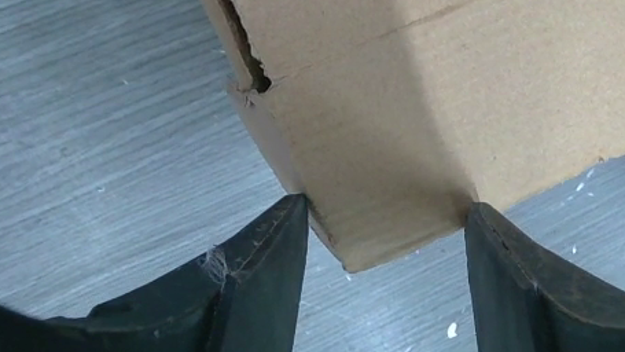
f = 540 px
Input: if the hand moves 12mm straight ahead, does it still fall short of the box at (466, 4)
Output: yes
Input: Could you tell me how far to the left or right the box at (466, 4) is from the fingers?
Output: Maybe 2.1cm to the right.
